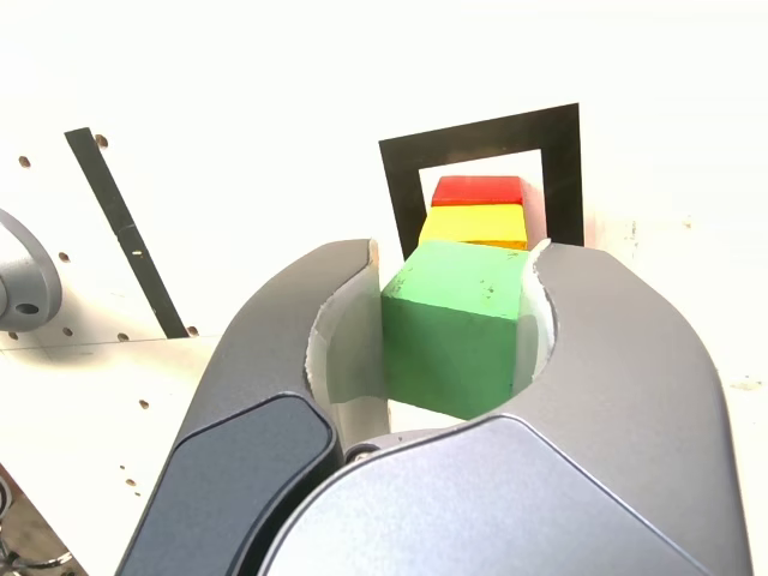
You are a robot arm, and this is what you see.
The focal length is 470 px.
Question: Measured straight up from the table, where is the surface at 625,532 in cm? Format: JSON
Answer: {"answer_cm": 20.8}

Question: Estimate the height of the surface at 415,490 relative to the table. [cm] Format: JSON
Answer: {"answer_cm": 20.7}

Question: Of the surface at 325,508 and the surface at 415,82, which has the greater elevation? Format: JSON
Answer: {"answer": "surface at 325,508"}

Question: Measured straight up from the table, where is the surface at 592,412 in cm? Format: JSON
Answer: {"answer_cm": 19.2}

